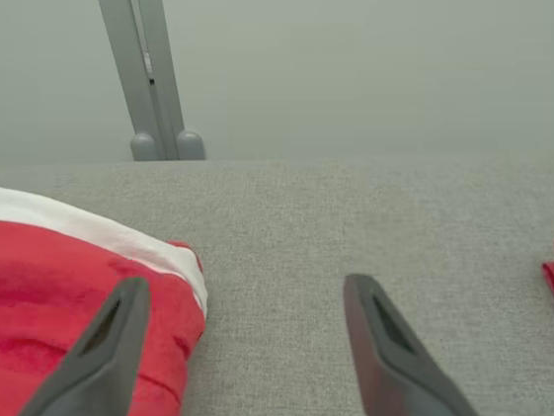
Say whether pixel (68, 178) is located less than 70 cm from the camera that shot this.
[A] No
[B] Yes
[B] Yes
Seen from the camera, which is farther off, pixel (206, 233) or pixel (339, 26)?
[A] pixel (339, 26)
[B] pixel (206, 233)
[A] pixel (339, 26)
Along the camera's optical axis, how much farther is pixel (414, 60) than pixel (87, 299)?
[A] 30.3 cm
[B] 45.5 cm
[B] 45.5 cm
